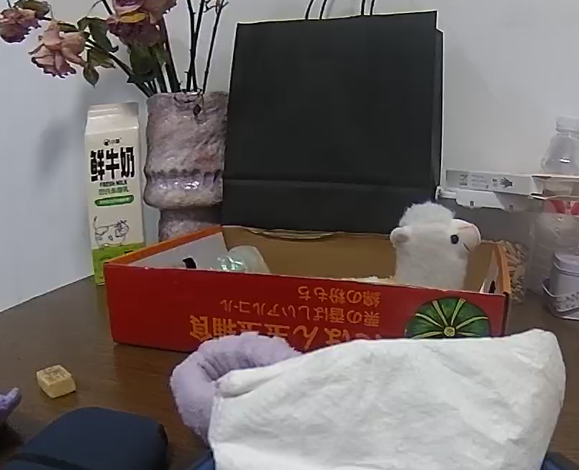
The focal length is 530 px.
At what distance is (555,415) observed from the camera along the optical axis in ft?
0.396

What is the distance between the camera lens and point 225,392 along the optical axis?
0.138 metres

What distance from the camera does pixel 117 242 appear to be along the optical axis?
0.662 m

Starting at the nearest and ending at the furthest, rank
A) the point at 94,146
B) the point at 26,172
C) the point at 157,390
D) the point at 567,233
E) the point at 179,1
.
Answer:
the point at 157,390 < the point at 567,233 < the point at 94,146 < the point at 179,1 < the point at 26,172

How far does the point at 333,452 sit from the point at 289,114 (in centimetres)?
52.7

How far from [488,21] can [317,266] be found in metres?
0.383

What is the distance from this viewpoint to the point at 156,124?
655 millimetres

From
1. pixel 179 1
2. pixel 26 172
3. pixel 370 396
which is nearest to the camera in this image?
pixel 370 396

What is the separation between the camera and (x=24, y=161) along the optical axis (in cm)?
91.4

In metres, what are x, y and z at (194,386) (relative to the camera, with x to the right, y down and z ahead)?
(-0.049, 0.074, 0.258)

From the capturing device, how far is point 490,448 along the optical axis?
0.113m

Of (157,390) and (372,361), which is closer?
(372,361)

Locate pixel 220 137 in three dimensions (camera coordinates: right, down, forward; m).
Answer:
(-0.088, -0.123, 0.657)

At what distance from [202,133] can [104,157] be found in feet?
0.425

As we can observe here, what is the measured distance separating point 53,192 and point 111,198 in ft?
1.036

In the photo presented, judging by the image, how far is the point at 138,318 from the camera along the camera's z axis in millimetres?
429

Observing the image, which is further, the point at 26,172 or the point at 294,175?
the point at 26,172

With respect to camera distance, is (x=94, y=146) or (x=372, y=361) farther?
(x=94, y=146)

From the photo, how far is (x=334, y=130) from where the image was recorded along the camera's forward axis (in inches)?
23.34

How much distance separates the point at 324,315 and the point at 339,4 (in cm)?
48.7

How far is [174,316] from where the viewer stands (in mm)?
415

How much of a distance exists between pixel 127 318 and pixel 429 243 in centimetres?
25.3

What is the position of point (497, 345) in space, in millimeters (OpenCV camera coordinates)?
(53, 27, 126)
